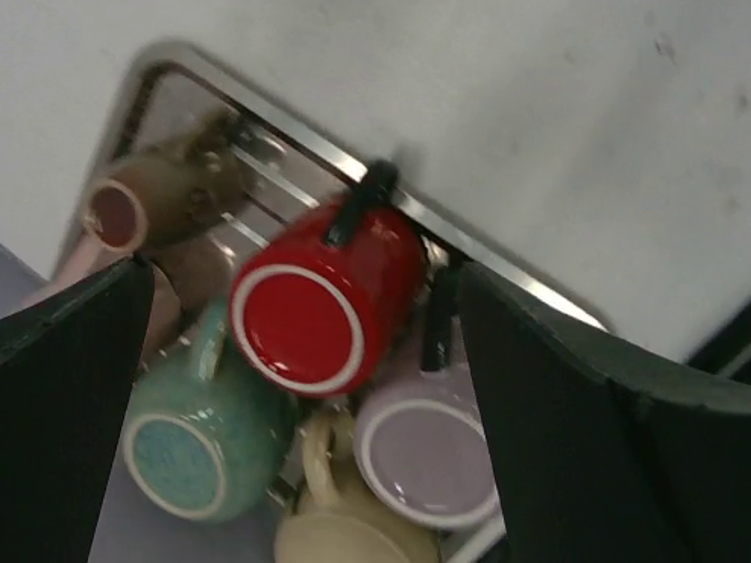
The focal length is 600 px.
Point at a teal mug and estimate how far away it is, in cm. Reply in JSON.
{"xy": [208, 433], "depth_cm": 33.3}
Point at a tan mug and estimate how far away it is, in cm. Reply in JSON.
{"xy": [167, 191], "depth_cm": 31.9}
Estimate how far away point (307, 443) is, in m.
0.345
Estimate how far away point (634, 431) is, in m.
0.065
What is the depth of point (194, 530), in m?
0.420
